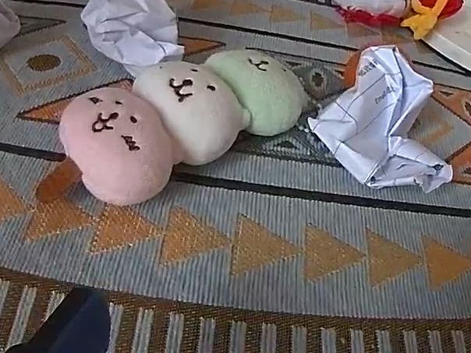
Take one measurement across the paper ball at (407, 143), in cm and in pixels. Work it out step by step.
Real span ≈ 6.2 cm
Edges: (349, 88), (448, 183)
Apparent span = sqrt((448 - 349)^2 + (183 - 88)^2) = 137 px
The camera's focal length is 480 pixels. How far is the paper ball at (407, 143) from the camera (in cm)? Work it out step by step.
Distance = focal length * real span / apparent span = 480 * 6.2 / 137 = 21.7 cm
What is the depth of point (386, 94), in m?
0.226
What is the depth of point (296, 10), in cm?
32.9
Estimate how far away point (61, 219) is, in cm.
16.5
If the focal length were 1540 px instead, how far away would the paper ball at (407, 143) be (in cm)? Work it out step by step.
Distance = focal length * real span / apparent span = 1540 * 6.2 / 137 = 69.7 cm
